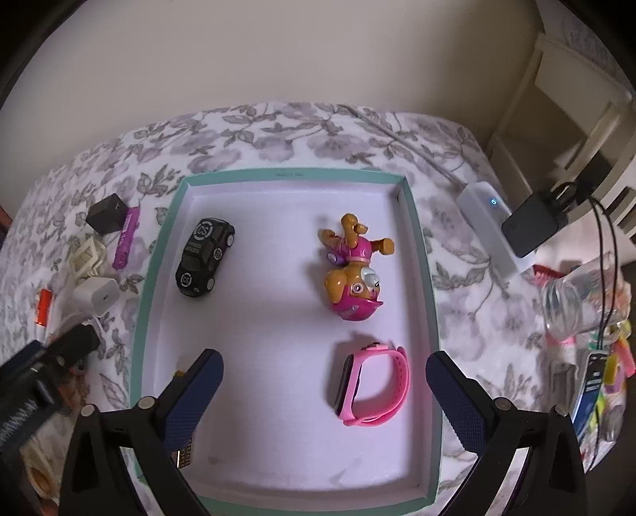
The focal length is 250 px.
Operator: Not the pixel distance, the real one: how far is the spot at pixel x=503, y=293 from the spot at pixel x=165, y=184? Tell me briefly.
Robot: Close to 16.4 inches.
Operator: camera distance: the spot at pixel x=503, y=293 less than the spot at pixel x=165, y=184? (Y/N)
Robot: Y
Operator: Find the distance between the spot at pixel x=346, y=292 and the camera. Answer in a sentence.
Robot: It's 6.3 inches away.
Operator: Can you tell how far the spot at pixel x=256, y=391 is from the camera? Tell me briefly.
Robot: 6.5 inches, roughly.
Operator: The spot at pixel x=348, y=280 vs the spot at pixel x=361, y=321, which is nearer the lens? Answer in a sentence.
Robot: The spot at pixel x=348, y=280 is closest.
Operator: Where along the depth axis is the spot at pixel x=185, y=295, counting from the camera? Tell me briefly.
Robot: 7.3 inches from the camera.
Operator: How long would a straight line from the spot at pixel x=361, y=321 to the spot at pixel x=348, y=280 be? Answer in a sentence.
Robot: It comes to 1.7 inches.
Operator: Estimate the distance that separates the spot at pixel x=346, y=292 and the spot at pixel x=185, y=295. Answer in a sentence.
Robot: I'd say 5.3 inches.
